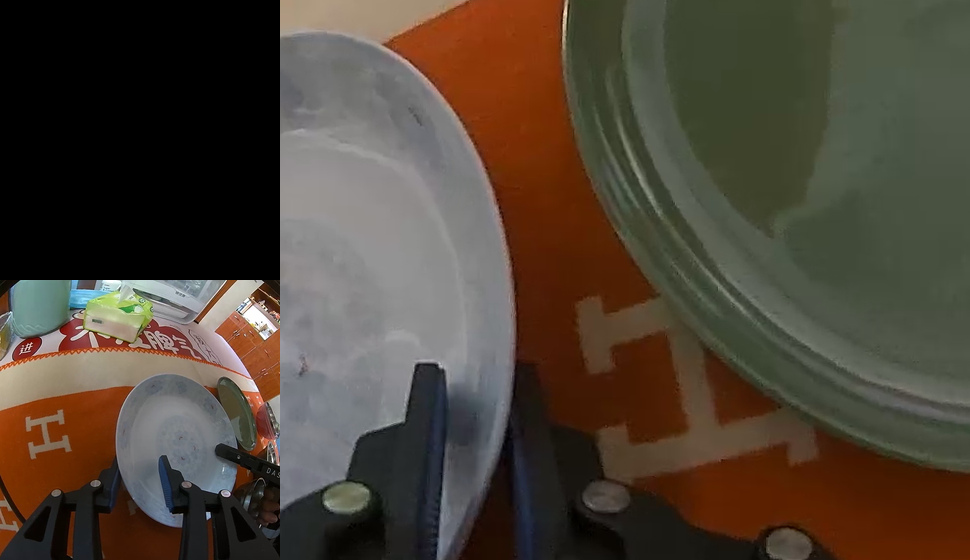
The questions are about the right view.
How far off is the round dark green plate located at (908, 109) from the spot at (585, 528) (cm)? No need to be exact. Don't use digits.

ten centimetres

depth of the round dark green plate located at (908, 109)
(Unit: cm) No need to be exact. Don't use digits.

eleven centimetres

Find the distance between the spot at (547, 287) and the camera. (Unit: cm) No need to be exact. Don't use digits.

thirteen centimetres

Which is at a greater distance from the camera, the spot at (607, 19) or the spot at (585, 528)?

the spot at (607, 19)

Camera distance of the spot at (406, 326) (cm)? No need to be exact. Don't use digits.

thirteen centimetres

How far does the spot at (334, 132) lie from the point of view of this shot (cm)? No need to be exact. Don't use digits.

fourteen centimetres

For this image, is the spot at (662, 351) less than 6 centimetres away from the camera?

nope

